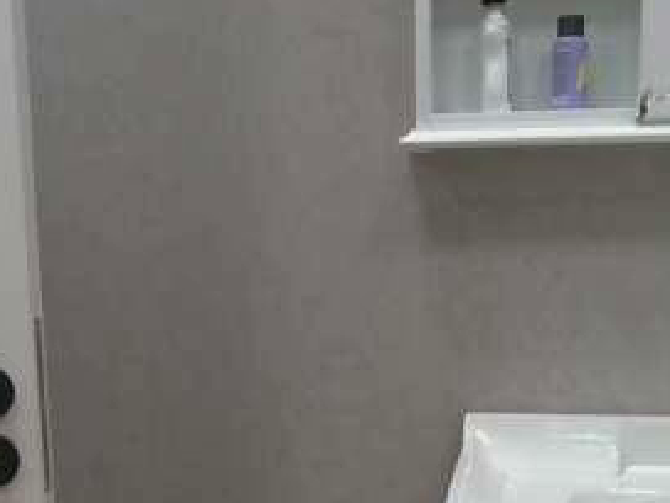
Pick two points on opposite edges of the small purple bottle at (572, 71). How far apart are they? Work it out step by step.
Real size ≈ 11.6 cm
Opposite edges: (572, 16), (572, 107)
Size in pixels = 107 - 16 = 91 px
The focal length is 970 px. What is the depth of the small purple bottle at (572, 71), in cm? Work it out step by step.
Distance from the camera = focal length × real size / size in pixels = 970 × 11.6 / 91 = 123.6 cm
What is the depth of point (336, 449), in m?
1.44
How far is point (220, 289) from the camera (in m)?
1.43
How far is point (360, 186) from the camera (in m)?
1.36
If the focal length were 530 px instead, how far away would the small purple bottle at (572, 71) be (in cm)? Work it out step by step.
Distance from the camera = focal length × real size / size in pixels = 530 × 11.6 / 91 = 67.6 cm
